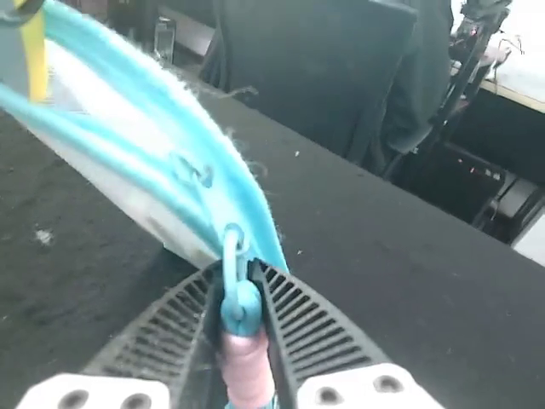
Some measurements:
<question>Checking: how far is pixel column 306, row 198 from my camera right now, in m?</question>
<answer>0.404 m</answer>
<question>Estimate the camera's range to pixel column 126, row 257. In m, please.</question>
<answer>0.288 m</answer>
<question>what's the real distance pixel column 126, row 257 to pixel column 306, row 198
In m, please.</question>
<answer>0.191 m</answer>
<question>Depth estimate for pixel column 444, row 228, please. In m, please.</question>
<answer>0.425 m</answer>
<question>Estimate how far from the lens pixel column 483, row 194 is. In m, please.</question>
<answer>1.580 m</answer>
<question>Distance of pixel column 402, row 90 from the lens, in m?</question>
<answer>0.859 m</answer>
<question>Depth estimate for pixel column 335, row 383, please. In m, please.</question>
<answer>0.076 m</answer>
